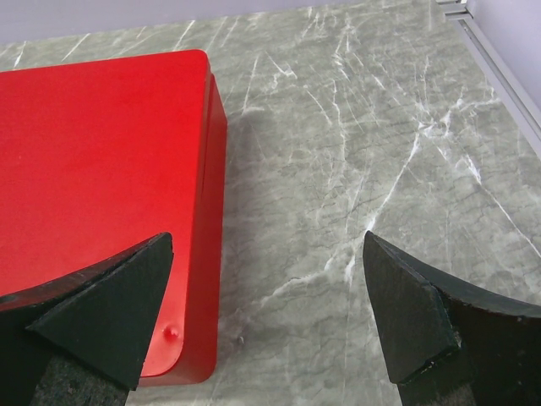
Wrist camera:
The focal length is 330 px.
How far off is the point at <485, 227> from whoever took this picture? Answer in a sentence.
The camera is separated from the point at <485, 227> by 25.4cm.
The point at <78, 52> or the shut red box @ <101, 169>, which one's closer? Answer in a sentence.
Weighing the shut red box @ <101, 169> against the point at <78, 52> for camera distance, the nearer is the shut red box @ <101, 169>.
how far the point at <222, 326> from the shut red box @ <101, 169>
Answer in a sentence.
The real-world distance between the point at <222, 326> and the shut red box @ <101, 169> is approximately 13.5cm.
